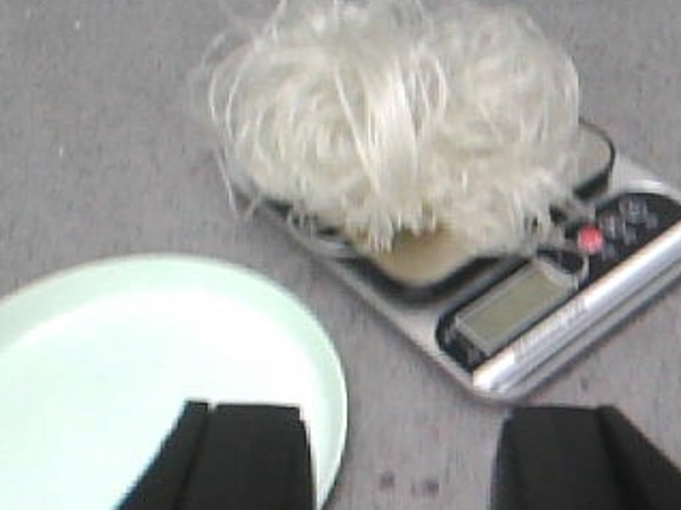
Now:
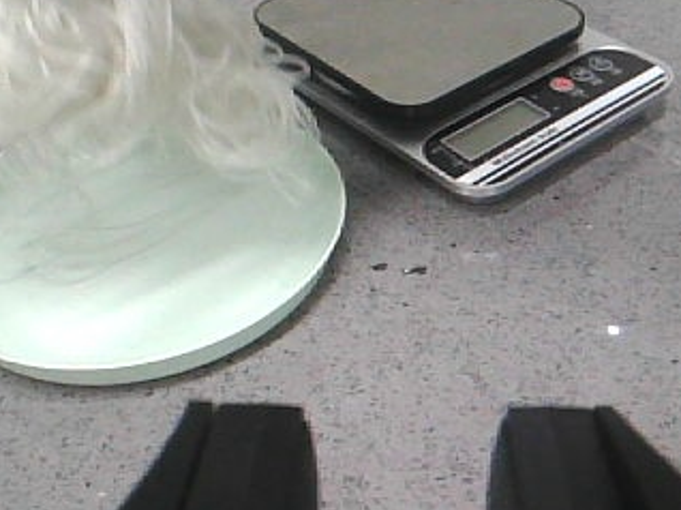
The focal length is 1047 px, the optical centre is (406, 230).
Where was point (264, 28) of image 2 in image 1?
hidden
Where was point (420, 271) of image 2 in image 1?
[432, 490]
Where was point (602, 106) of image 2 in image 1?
[638, 274]
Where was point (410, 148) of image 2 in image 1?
[419, 328]
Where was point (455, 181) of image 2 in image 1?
[471, 381]
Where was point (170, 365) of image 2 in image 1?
out of view
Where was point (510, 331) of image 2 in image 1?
out of view
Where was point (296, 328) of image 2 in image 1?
out of view
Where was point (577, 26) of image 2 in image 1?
[607, 163]
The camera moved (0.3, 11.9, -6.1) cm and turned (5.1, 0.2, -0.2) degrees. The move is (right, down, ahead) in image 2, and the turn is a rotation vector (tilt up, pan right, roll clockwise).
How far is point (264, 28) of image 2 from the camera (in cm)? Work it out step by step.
Same point in image 1: hidden, so can't triangulate
Depth by eye ≈ 55.9 cm
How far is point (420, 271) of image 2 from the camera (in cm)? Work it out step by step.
Same point in image 1: (432, 490)
Lens distortion: small
With the camera's turn undone = (432, 490) rotated by (-5.1, -0.2, 0.2) degrees = (428, 592)
Disparity in y = 592 - 271 = 321 px
Pixels from centre = 592 - 230 = 362 px
Depth = (focal length × move down - pixels from centre × move ahead) / disparity = (1047 × 11.9 - 362 × (-6.1)) / 321 = (12459.3 - (-2208.2)) / 321 = 14667.5 / 321 = 45.7 cm
